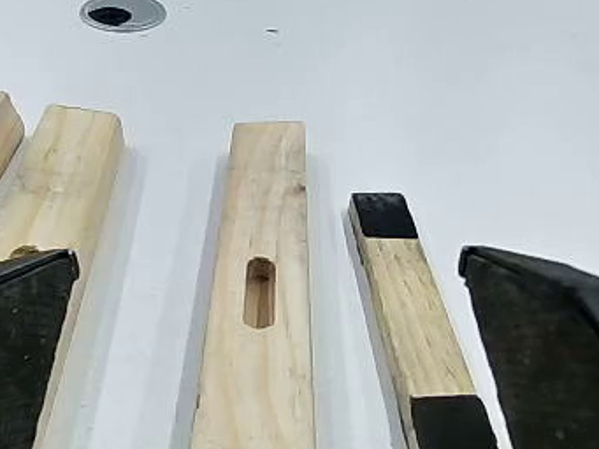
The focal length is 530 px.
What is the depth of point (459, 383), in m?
0.180
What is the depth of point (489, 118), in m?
0.319
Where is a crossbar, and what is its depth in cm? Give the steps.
Position in the image: (418, 323)
Opposite edges: (379, 367), (458, 342)
Apparent size = sqrt((458 - 379)**2 + (367 - 342)**2) = 83 px
Actual size ~ 2.9 cm
Distance from the camera = focal length * actual size / apparent size = 530 * 2.9 / 83 = 18.5 cm
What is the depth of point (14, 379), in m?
0.080
